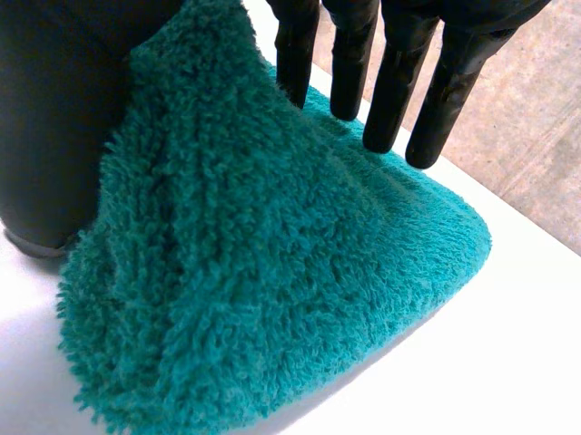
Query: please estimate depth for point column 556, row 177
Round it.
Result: 54 cm.
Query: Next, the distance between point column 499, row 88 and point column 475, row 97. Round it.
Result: 4 cm.
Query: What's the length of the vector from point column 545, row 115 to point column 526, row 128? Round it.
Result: 3 cm.
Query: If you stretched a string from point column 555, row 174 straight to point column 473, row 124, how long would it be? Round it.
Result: 15 cm.
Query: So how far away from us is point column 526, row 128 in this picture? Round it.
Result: 57 cm.
